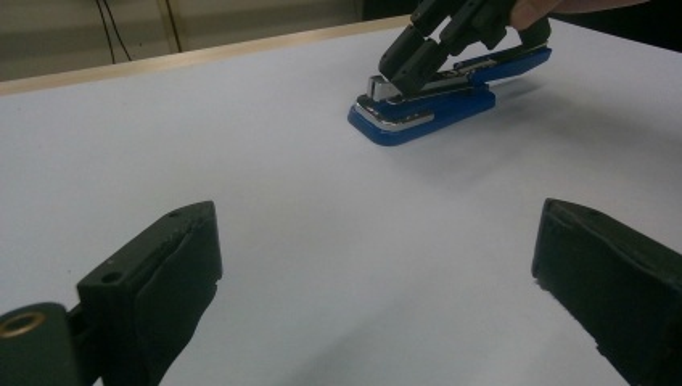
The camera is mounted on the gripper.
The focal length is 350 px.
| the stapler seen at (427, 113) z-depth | 27.1 cm |
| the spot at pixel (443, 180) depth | 23.5 cm |
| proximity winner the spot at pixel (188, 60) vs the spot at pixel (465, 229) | the spot at pixel (465, 229) |
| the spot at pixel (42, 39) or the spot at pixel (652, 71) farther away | the spot at pixel (42, 39) |
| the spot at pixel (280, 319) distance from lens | 15.7 cm |
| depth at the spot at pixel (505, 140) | 27.5 cm |
